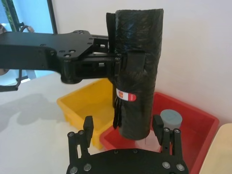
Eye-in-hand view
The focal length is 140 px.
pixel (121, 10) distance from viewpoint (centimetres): 14
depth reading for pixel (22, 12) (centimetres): 146
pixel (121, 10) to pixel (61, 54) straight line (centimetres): 7
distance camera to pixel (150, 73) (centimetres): 16
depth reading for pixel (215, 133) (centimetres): 36
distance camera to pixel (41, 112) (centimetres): 46
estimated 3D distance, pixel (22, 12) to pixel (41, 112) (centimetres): 152
